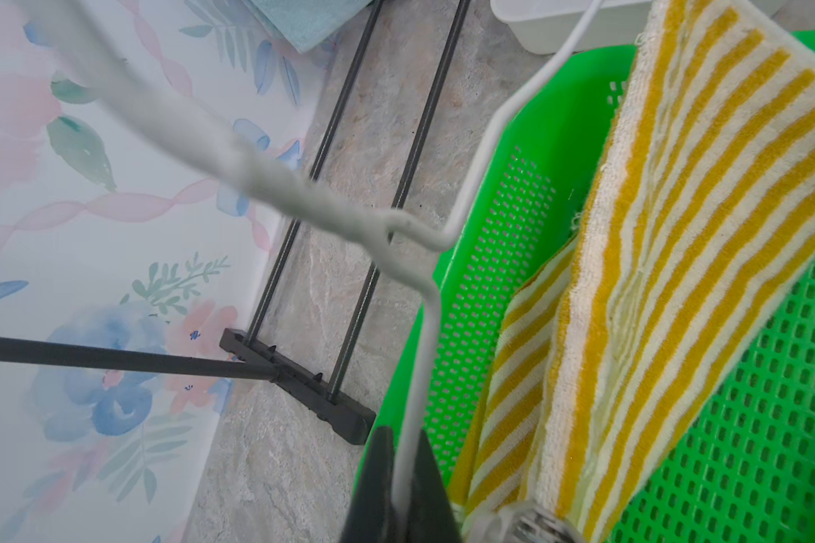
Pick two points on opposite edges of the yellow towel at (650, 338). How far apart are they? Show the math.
Physical size ≈ 22.1 cm
Edge pixels: (565, 518), (793, 38)
Size in pixels = √((793 - 565)² + (518 - 38)²) = 531 px
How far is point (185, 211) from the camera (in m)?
0.535
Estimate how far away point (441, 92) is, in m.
0.491
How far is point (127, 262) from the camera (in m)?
0.483
